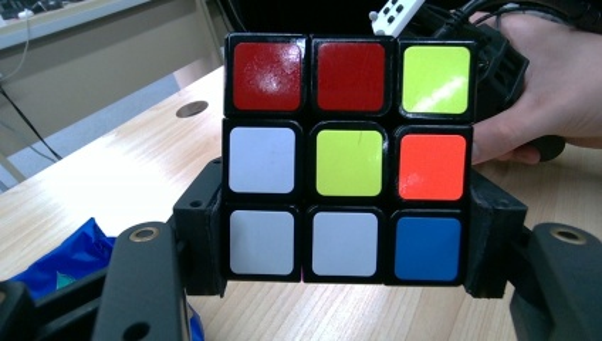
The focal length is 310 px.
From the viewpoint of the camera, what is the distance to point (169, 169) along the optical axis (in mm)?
342

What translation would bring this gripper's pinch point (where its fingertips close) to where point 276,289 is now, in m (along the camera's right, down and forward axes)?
(-0.026, 0.078, 0.095)

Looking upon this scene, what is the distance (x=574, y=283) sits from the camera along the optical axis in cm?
5.4

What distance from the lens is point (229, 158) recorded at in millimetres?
80

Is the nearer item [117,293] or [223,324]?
[117,293]

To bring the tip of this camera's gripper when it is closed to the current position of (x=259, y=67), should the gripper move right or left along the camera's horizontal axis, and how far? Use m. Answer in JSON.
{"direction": "left", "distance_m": 0.020}

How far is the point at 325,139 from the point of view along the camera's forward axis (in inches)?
3.10

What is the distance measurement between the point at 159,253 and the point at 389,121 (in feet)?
0.205

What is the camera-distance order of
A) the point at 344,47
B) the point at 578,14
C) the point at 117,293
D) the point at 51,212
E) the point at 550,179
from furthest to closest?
the point at 51,212 > the point at 550,179 > the point at 578,14 > the point at 344,47 > the point at 117,293

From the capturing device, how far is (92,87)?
138.0cm

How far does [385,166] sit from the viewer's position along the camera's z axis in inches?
3.10

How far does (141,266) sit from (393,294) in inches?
6.56

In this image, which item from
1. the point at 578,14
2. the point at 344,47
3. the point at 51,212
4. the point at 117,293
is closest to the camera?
the point at 117,293

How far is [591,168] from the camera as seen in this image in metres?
0.238

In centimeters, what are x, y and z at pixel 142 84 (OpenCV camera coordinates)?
(-80.5, -43.9, 156.4)

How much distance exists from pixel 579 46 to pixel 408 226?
0.187 meters

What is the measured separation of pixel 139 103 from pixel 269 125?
8.063 ft

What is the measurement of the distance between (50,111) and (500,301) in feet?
5.355

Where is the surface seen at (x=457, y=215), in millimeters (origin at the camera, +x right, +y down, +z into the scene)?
(40, 11, 79)

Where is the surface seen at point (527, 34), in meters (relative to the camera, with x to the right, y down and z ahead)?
(0.141, -0.084, 0.190)

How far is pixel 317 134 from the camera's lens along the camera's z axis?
0.079 m

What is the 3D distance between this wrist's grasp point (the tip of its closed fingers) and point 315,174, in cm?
3.2

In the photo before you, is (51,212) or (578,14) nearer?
(578,14)

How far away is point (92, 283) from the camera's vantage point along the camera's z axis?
0.067 m

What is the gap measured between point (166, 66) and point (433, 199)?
5.980 feet

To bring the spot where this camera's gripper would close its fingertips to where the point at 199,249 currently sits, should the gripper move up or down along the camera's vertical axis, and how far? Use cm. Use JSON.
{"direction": "down", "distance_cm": 1.7}
